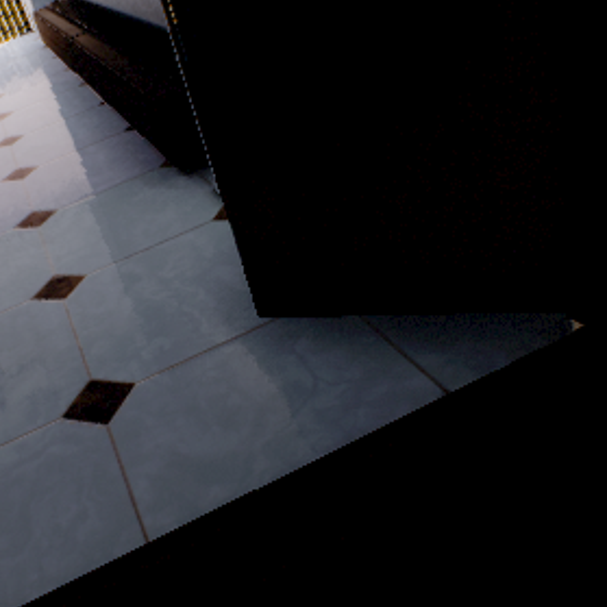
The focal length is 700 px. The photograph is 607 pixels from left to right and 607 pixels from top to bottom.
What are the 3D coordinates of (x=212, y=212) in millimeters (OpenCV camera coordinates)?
(-375, -364, 2713)

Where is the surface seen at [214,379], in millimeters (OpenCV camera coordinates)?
(-253, 203, 1881)

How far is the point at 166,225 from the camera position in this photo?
2709 millimetres

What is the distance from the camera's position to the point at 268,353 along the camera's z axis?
1927 mm

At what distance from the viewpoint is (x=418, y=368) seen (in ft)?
5.81

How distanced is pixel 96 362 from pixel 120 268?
0.54 m

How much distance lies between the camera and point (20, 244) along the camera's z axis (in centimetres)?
287

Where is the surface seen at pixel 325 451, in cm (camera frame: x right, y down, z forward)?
(3, 33, 161)

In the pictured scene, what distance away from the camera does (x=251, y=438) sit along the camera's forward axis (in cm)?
168

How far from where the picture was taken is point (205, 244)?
251cm

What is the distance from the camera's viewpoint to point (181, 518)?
1.52 metres

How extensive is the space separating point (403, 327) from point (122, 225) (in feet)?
4.58

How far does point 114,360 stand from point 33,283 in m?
0.73

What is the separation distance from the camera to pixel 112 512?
5.14ft

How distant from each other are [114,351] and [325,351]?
0.66m

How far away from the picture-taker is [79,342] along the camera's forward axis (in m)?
2.16

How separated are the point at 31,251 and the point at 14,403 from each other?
1022mm
